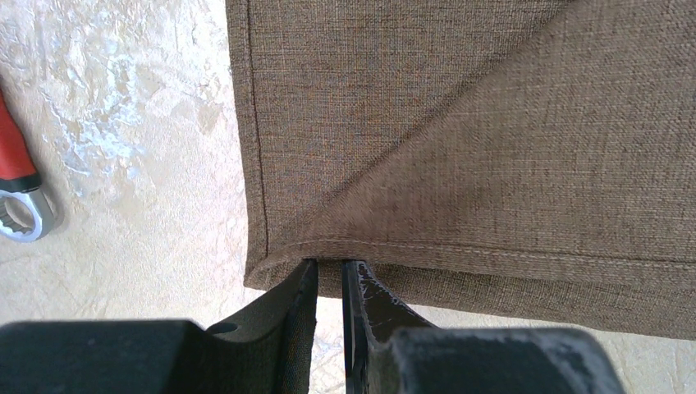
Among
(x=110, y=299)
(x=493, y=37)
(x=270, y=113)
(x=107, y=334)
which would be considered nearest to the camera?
(x=107, y=334)

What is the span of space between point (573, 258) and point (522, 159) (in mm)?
44

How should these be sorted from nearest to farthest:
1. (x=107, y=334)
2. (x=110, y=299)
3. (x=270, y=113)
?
1. (x=107, y=334)
2. (x=270, y=113)
3. (x=110, y=299)

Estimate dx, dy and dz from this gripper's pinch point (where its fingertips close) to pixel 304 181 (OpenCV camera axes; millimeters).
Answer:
(-14, -33, 9)

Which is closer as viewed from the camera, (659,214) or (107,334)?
(107,334)

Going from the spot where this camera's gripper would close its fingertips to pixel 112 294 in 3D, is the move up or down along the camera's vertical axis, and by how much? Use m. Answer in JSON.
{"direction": "down", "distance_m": 0.029}

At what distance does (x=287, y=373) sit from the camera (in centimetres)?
7.5

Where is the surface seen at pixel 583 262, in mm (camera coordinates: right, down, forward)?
(90, 24, 137)

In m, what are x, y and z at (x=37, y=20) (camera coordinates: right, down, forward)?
(-0.132, -0.075, 0.146)

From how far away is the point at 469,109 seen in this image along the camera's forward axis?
13.5cm

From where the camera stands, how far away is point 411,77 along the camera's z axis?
13.7cm

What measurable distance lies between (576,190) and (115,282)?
23.5cm

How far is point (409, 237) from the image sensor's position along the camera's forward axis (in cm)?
15.1

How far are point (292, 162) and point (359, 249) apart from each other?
0.048 m

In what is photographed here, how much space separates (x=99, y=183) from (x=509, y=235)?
0.193 meters

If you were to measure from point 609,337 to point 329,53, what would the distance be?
0.197 m

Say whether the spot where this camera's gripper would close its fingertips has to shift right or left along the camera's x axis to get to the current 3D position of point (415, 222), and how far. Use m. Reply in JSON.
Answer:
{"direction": "right", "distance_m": 0.034}

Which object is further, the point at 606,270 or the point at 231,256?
the point at 231,256

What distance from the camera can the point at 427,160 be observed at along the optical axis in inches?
5.65

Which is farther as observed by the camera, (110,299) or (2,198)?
(110,299)

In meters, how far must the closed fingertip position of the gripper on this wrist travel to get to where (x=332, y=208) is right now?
0.024

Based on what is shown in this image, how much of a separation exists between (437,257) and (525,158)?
0.052 meters

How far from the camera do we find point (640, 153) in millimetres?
126

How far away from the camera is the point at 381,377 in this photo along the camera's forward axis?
48mm

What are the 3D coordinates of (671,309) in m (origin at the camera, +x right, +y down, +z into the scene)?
(0.124, 0.043, 0.136)

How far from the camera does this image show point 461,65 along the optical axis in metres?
0.133

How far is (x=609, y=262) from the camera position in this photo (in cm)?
13.6
